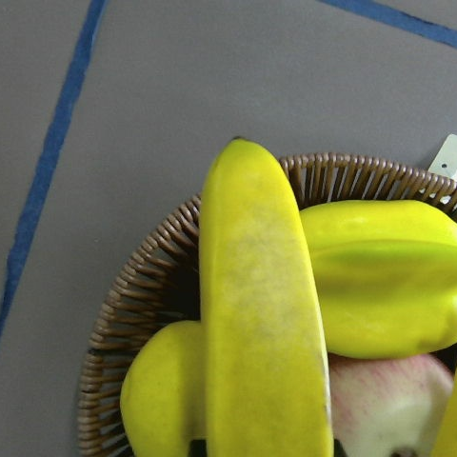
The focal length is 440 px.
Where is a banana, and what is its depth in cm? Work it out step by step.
Position in the image: (267, 390)
Opposite edges: (201, 301), (316, 296)
Size in pixels = √((316 − 201)² + (301 − 296)²) = 115 px
Physical size ≈ 3.3 cm
Distance from the camera = focal length × physical size ÷ size in pixels = 440 × 3.3 ÷ 115 = 12.6 cm
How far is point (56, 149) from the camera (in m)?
0.24
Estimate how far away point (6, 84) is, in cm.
23.6
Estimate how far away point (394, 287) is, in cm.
17.2
